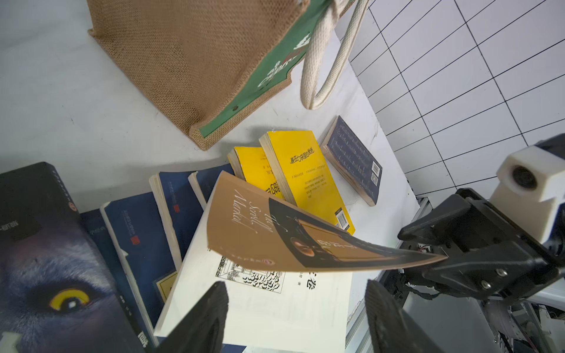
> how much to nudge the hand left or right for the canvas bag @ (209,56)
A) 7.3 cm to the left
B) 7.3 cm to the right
A)
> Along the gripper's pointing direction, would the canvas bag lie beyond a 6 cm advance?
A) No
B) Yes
B)
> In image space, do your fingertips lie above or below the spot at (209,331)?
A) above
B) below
A)
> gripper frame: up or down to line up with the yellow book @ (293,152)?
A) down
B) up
A)
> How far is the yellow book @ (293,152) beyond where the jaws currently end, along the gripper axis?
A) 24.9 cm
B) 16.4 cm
A)
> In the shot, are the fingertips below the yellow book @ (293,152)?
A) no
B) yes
B)
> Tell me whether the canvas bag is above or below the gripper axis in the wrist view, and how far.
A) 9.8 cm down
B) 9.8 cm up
B)
